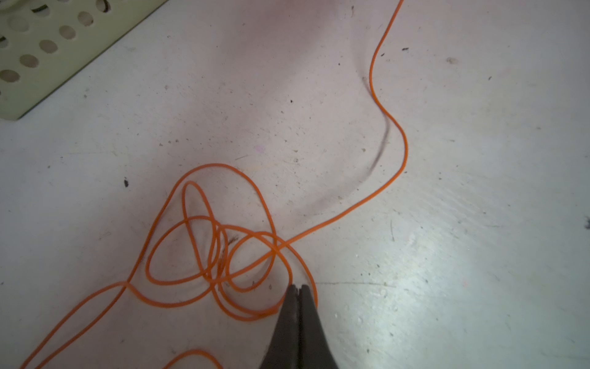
What side-to-side motion aligns the claw with the pale green basket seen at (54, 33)?
1: right by 15.9 cm
2: left by 15.9 cm
2
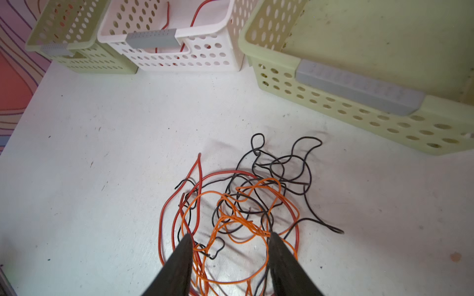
What side-to-side motion aligns the claw with the white basket seen at (211, 52)?
Left by 1.8 cm.
